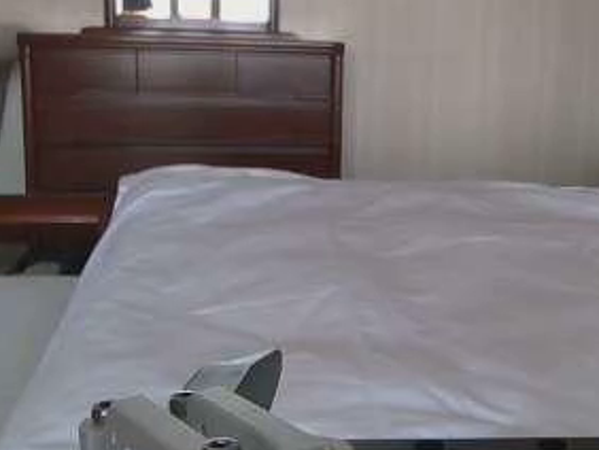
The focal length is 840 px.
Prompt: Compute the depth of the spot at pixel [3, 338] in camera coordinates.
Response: 138cm.

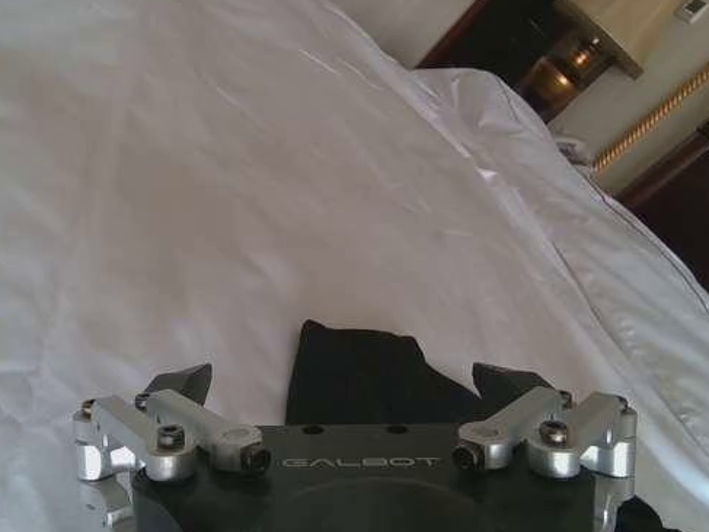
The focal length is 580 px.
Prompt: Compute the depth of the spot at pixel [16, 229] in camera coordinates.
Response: 22cm.

